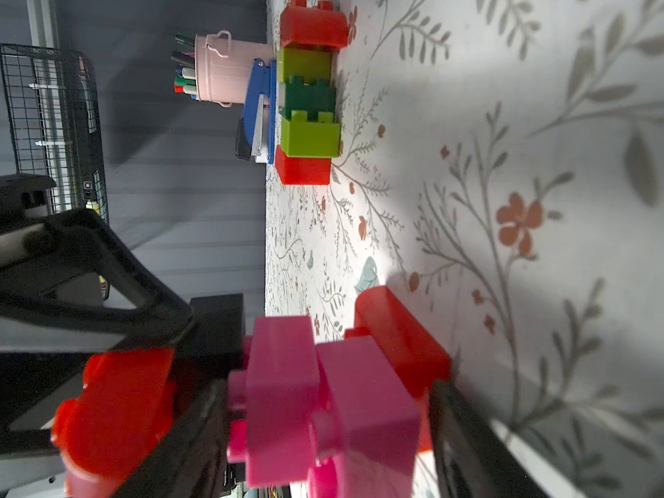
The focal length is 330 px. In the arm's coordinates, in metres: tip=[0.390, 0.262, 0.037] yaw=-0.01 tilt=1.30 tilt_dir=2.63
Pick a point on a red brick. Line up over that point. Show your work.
Red brick: pixel (402, 345)
Going straight down, the gripper lands at: (337, 400)
Gap right in the image ≈ -0.003 m
Gap up in the image ≈ 0.011 m
Image right, in the arm's axes = (cos(yaw), sin(yaw)) = (cos(-0.01), sin(-0.01)) = (1.000, -0.010)
Image up, in the arm's axes = (-sin(yaw), cos(yaw)) = (0.010, 1.000)
Move = gap right · image right + gap up · image up = -0.003 · (1.000, -0.010) + 0.011 · (0.010, 1.000) = (-0.003, 0.011) m
Goal = tip + move = (0.390, 0.262) + (-0.003, 0.011) = (0.387, 0.273) m
Distance to move = √((-0.003)² + 0.011²) = 0.011 m
Already lined up (within 0.02 m)? 0.011 < 0.02, so yes
